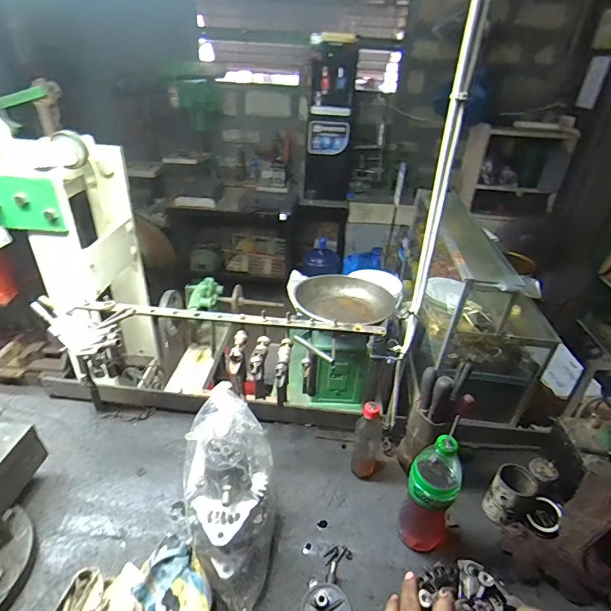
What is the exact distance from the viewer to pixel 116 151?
110.5cm

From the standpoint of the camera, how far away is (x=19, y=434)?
743mm

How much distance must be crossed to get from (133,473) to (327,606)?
1.586ft

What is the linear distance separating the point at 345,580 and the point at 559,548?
378 mm

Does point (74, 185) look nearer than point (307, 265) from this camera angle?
Yes

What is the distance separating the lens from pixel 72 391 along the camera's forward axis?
1.034 metres

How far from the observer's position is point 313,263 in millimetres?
2811

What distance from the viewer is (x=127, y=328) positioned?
4.695 feet

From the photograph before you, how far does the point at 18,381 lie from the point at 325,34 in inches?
96.28

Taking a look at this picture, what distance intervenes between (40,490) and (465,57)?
3.468 feet

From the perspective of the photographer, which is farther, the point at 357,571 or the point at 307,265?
the point at 307,265

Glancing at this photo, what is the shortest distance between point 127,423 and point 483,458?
0.832 metres

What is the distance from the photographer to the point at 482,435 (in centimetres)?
94.6

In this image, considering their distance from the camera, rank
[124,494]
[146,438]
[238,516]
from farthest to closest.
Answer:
[146,438] > [124,494] > [238,516]

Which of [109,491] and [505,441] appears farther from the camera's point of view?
[505,441]

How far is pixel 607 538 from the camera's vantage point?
0.670m

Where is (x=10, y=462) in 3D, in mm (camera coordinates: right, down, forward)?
(-523, 277, 712)

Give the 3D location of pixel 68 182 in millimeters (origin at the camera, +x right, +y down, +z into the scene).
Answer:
(-671, -348, 1136)

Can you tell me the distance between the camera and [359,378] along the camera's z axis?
1.036 metres

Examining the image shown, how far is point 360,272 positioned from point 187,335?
613mm

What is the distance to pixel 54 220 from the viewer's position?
0.892 m

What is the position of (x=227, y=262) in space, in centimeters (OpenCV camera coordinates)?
(-56.6, -31.2, 292.2)

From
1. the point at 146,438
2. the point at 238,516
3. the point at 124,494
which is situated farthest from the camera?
the point at 146,438
